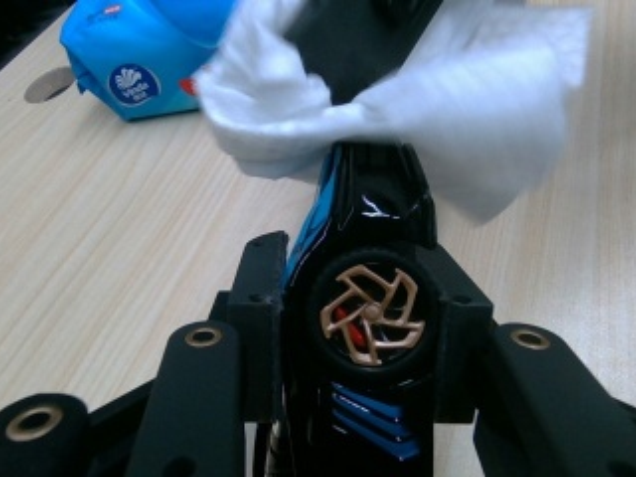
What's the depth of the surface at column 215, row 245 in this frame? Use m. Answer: Estimated at 0.230 metres.
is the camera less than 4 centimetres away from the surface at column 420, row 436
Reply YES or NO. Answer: NO
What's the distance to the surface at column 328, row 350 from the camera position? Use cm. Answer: Approximately 7.9 centimetres.
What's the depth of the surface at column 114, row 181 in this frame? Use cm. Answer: Looks like 27.4 centimetres.
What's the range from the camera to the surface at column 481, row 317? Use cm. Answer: Roughly 7.3 centimetres from the viewpoint.
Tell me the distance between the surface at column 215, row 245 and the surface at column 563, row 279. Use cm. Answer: Around 16.5 centimetres, point to point.
